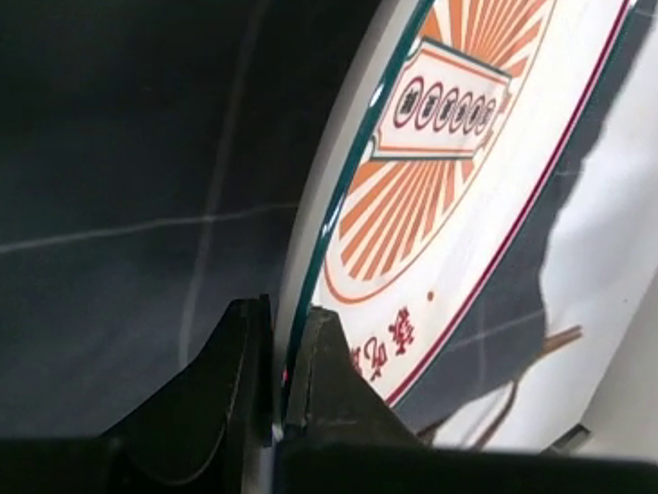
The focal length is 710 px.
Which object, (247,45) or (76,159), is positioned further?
(247,45)

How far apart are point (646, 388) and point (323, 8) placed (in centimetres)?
71.1

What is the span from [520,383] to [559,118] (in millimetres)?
325

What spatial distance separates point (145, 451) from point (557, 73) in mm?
192

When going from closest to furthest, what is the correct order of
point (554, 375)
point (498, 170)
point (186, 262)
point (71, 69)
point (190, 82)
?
point (71, 69)
point (190, 82)
point (186, 262)
point (498, 170)
point (554, 375)

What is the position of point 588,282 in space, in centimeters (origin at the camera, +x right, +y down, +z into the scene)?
(19.2, 2.6, 53.0)

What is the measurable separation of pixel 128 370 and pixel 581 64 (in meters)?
0.174

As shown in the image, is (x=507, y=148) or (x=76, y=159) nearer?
(x=76, y=159)

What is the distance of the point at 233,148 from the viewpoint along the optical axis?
0.200 m

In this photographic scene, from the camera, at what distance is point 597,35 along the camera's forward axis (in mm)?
229

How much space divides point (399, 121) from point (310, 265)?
0.052 meters

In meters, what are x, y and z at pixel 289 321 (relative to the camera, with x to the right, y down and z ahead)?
(-0.007, 0.013, 0.126)

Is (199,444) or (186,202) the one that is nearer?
(199,444)

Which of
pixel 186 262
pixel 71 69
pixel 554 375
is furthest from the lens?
pixel 554 375

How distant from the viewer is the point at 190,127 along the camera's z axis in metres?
0.185

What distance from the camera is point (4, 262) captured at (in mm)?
164

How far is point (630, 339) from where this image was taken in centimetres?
74.1

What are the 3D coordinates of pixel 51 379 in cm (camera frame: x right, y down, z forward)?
(-7.6, 3.6, 19.1)

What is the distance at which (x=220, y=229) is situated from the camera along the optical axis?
0.694 feet

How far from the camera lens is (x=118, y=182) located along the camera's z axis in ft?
0.579

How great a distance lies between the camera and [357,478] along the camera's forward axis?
0.109ft

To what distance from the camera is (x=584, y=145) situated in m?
0.393

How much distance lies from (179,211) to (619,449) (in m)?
0.759
